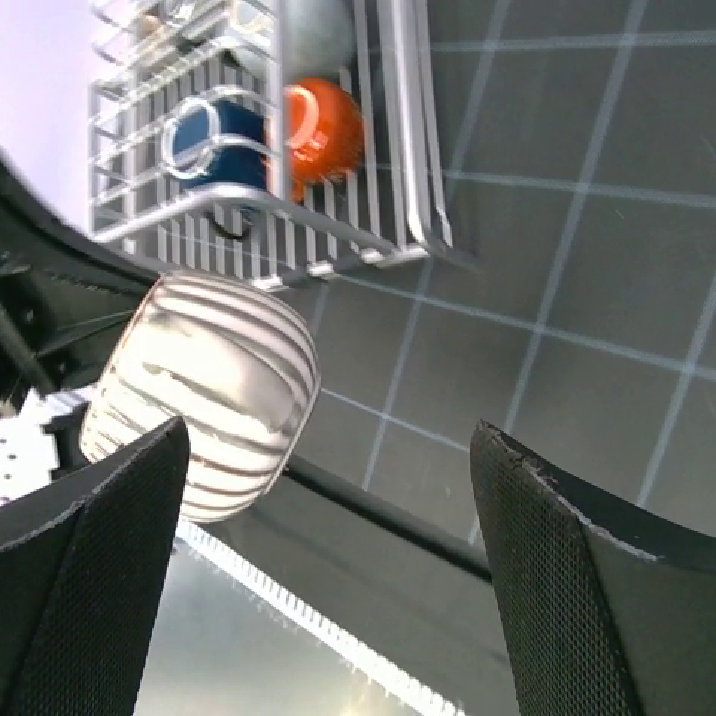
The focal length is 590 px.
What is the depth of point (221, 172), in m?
0.492
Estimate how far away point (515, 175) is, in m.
0.464
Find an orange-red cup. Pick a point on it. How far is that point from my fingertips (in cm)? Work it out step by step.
Where the fingertips would meet: pixel (328, 428), depth: about 14.9 cm
Orange-red cup: pixel (322, 127), depth: about 46.2 cm
Forward = object depth - fingertip depth = 46.2 - 14.9 = 31.3 cm
Right of the fingertips: about -1.0 cm
Down from the fingertips: about -20.0 cm
Straight-line distance = sqrt(forward^2 + right^2 + down^2) = sqrt(31.3^2 + (-1.0)^2 + (-20.0)^2) = 37.2 cm
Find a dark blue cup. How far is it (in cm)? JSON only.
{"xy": [237, 126], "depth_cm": 49.6}
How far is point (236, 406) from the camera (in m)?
0.207
